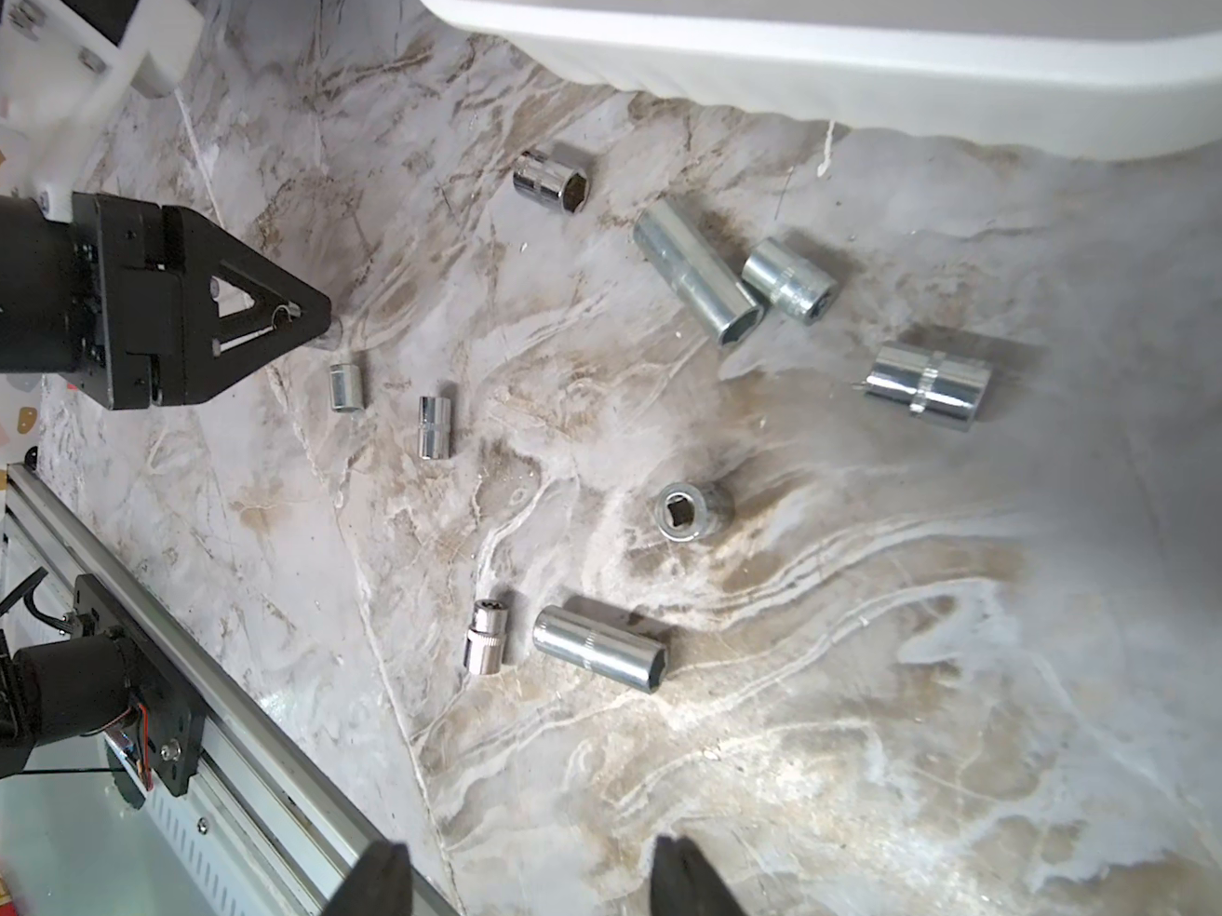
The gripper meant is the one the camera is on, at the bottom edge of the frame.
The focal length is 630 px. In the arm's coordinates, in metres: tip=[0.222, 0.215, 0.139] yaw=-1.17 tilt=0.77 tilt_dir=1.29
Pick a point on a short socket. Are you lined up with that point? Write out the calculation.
Short socket: at (691, 508)
Where the gripper would land if lowered vertically: (783, 688)
Gap right in the image ≈ -0.021 m
Gap up in the image ≈ 0.052 m
Image right, in the arm's axes = (cos(yaw), sin(yaw)) = (cos(-1.17), sin(-1.17)) = (0.390, -0.921)
Image up, in the arm's axes = (-sin(yaw), cos(yaw)) = (0.921, 0.390)
Move = gap right * image right + gap up * image up = -0.021 * (0.390, -0.921) + 0.052 * (0.921, 0.390) = (0.040, 0.040) m
Target = tip + move = (0.222, 0.215) + (0.040, 0.040) = (0.262, 0.255) m
Length of the move = sqrt(0.040^2 + 0.040^2) = 0.057 m
Lined up (within 0.02 m)? 0.057 >= 0.02, so no
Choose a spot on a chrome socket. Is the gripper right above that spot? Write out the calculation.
Chrome socket: at (667, 236)
Where the gripper would land if lowered vertically: (783, 688)
Gap right in the image ≈ -0.031 m
Gap up in the image ≈ 0.132 m
Image right, in the arm's axes = (cos(yaw), sin(yaw)) = (cos(-1.17), sin(-1.17)) = (0.390, -0.921)
Image up, in the arm's axes = (-sin(yaw), cos(yaw)) = (0.921, 0.390)
Move = gap right * image right + gap up * image up = -0.031 * (0.390, -0.921) + 0.132 * (0.921, 0.390) = (0.109, 0.080) m
Target = tip + move = (0.222, 0.215) + (0.109, 0.080) = (0.331, 0.295) m
Length of the move = sqrt(0.109^2 + 0.080^2) = 0.135 m
Lined up (within 0.02 m)? 0.135 >= 0.02, so no
